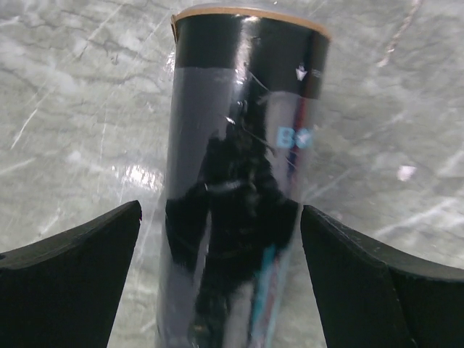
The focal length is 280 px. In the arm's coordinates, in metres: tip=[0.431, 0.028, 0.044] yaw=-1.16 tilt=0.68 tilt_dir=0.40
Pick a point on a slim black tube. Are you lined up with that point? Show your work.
Slim black tube: at (250, 63)
Spot straight below the gripper: (219, 209)
Error right in the picture ≈ 0.012 m
Error up in the picture ≈ 0.066 m
Picture right, in the arm's axes = (cos(yaw), sin(yaw)) = (cos(-1.16), sin(-1.16)) = (0.399, -0.917)
Picture up, in the arm's axes = (-sin(yaw), cos(yaw)) = (0.917, 0.399)
Move = error right · picture right + error up · picture up = 0.012 · (0.399, -0.917) + 0.066 · (0.917, 0.399) = (0.065, 0.015) m
New position = tip + move = (0.431, 0.028) + (0.065, 0.015) = (0.496, 0.043) m
Length of the move = √(0.065² + 0.015²) = 0.067 m
Lined up (within 0.02 m)? 0.067 ≥ 0.02, so no
